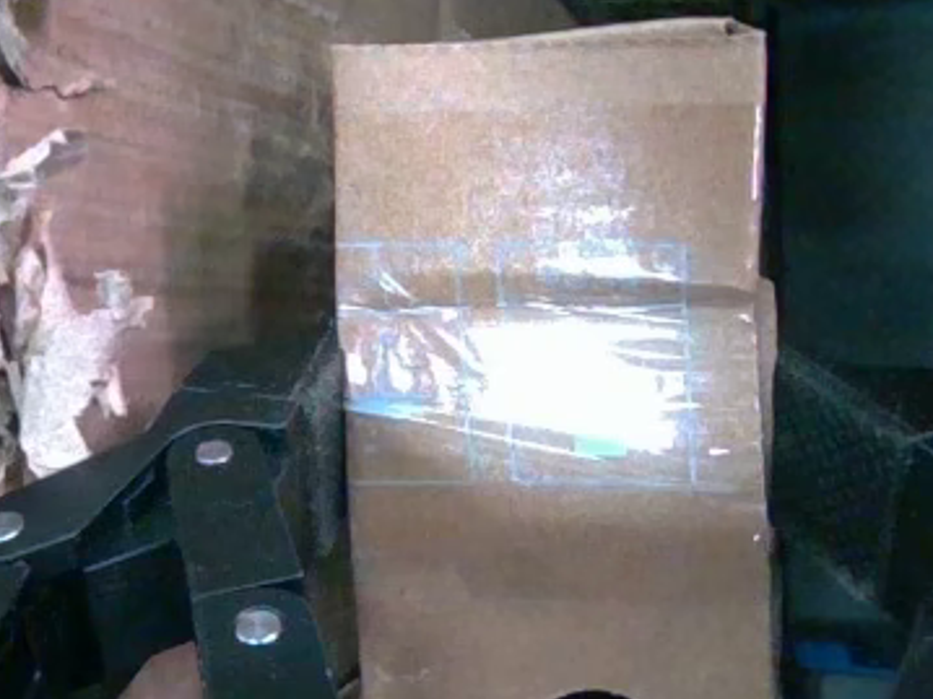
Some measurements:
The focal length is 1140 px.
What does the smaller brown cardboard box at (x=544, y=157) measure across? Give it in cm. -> 5.1 centimetres
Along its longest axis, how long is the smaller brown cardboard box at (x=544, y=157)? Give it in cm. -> 8.2 centimetres
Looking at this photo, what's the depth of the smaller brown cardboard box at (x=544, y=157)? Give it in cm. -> 14.1 centimetres
